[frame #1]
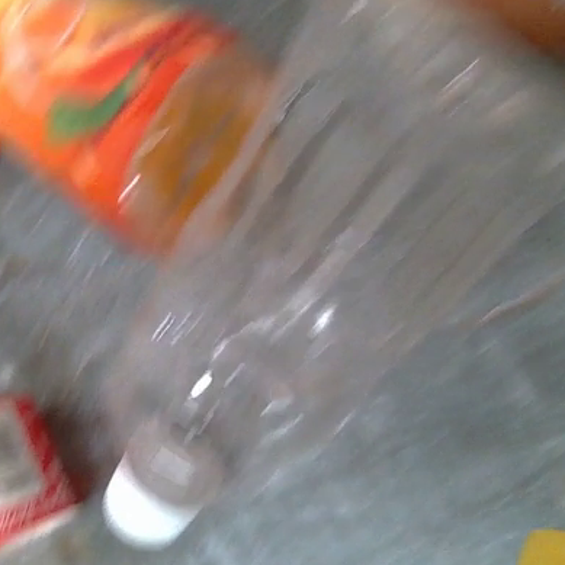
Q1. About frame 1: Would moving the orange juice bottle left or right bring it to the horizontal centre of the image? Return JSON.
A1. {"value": "right"}

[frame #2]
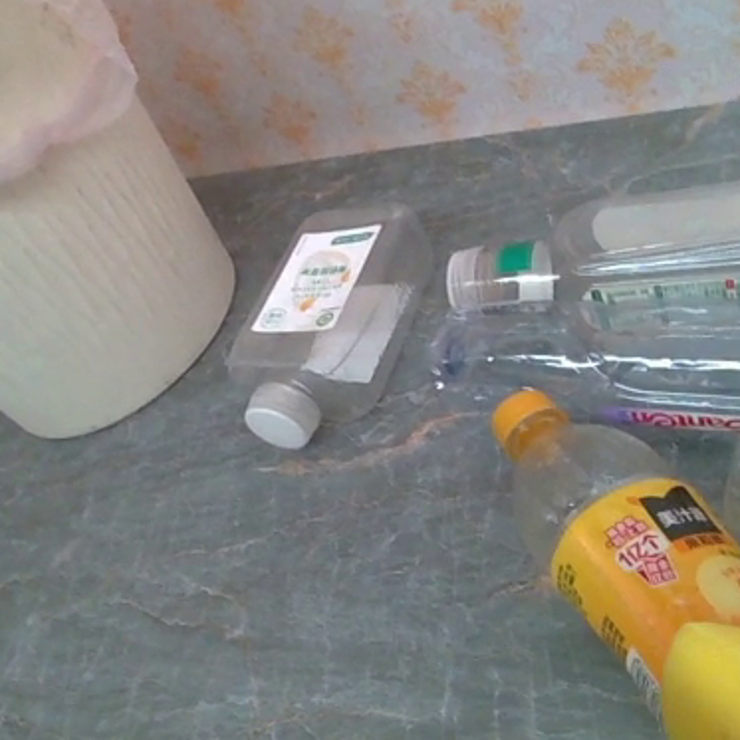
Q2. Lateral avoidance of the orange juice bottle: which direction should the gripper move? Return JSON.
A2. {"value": "left"}

